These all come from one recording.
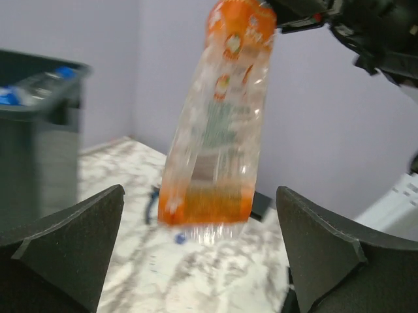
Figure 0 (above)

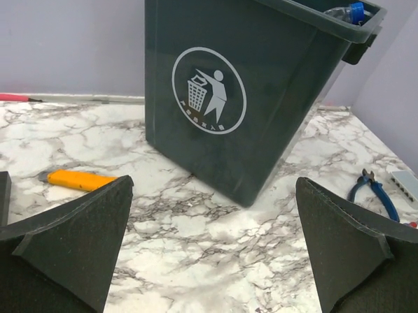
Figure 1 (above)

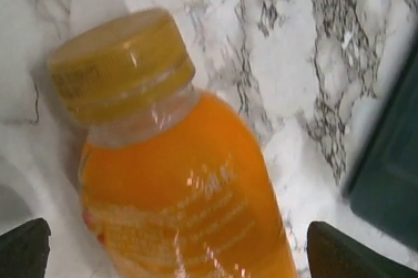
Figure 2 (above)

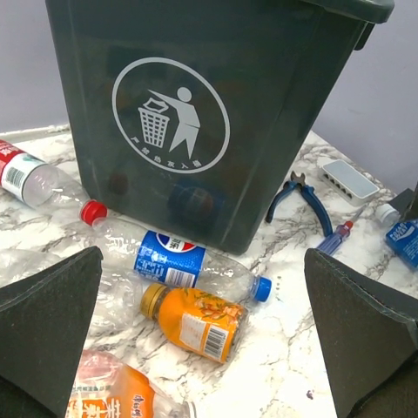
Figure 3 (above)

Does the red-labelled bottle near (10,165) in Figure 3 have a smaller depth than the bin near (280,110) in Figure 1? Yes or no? no
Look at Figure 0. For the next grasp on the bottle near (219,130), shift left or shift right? right
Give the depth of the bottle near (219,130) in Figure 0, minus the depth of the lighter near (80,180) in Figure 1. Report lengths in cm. -25.2 cm
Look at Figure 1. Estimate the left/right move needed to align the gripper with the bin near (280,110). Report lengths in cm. 7.6 cm to the right
